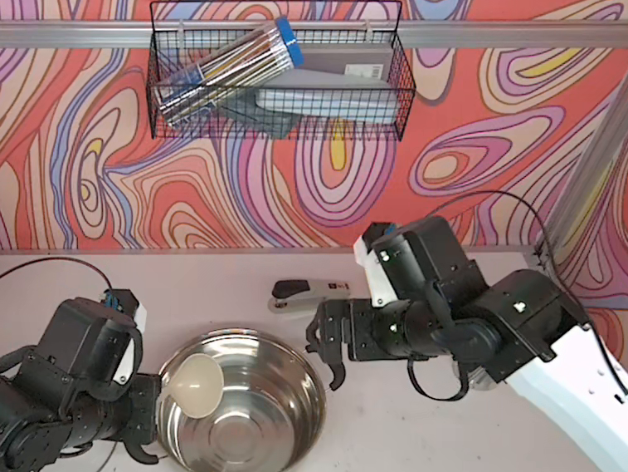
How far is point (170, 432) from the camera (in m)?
0.926
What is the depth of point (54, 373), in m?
0.471
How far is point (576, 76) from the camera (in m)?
0.988
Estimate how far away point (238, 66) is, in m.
0.802
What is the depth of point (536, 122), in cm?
105.0
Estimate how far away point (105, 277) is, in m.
0.583
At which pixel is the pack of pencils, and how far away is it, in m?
(275, 50), 0.791 m
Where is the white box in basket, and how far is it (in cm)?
(346, 81), 90.0 cm
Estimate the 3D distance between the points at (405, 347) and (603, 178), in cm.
76.2
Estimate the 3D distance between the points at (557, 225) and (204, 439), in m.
0.814
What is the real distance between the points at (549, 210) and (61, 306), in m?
1.077
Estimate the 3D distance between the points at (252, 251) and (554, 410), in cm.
84.5
